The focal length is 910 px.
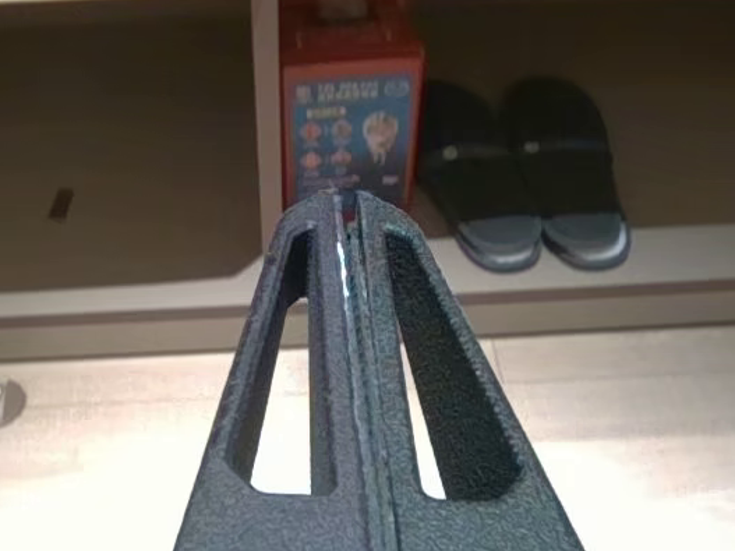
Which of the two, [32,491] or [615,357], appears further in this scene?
[615,357]

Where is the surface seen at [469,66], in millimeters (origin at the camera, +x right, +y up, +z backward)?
(122, 259, -1141)

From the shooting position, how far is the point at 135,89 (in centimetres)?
107.8

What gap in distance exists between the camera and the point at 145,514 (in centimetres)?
79.7

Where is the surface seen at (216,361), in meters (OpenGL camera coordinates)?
(-0.155, -0.089, -0.916)

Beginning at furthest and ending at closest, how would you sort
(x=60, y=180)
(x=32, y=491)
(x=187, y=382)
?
1. (x=60, y=180)
2. (x=187, y=382)
3. (x=32, y=491)

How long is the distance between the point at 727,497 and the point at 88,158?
72.9cm

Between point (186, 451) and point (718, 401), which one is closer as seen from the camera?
point (186, 451)

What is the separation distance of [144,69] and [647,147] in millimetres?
601

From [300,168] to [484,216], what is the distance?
19.2 cm

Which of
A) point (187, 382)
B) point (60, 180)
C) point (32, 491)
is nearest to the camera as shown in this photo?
point (32, 491)

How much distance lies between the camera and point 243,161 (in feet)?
3.282

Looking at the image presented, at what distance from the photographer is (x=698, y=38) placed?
119.4cm

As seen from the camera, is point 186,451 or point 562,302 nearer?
point 186,451

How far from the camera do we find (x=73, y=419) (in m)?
0.857

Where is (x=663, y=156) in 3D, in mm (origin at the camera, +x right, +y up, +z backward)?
(323, 131, -1044)

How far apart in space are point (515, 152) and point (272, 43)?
396 mm

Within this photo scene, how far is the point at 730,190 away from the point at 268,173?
1.750 ft

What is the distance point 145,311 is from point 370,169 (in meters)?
0.260

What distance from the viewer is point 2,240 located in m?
0.910

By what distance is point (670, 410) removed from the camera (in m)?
0.911

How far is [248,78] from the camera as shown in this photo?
1084mm

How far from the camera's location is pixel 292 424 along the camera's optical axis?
841 mm
